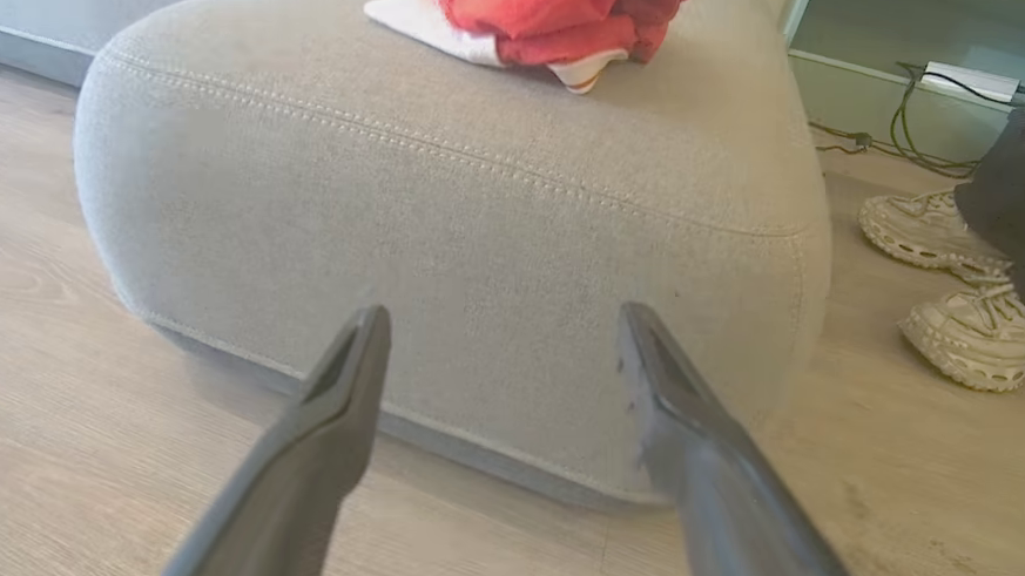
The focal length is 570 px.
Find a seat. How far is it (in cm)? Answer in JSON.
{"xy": [479, 185], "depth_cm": 34.7}
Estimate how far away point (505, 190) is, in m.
0.344
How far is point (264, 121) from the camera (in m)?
0.371
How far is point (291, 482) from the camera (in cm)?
7.2
